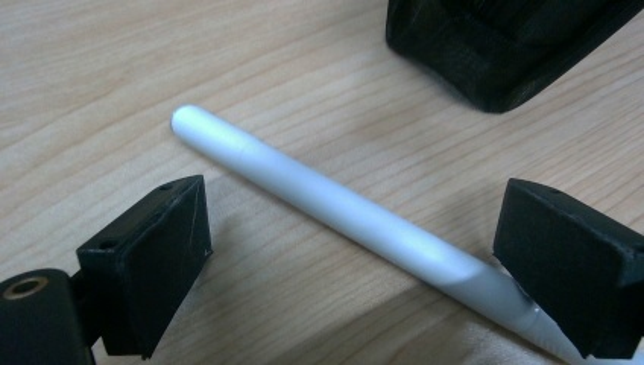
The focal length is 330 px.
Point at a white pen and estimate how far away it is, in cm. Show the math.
Location: (334, 209)
Opposite edges: (394, 264), (415, 225)
Span in pixels = sqrt((415 - 394)^2 + (264 - 225)^2) = 44 px
Physical span ≈ 1.3 cm
Depth = focal length * physical span / span in pixels = 330 * 1.3 / 44 = 9.8 cm
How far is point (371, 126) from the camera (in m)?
0.117
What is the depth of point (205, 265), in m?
0.098
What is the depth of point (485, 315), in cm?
9.1
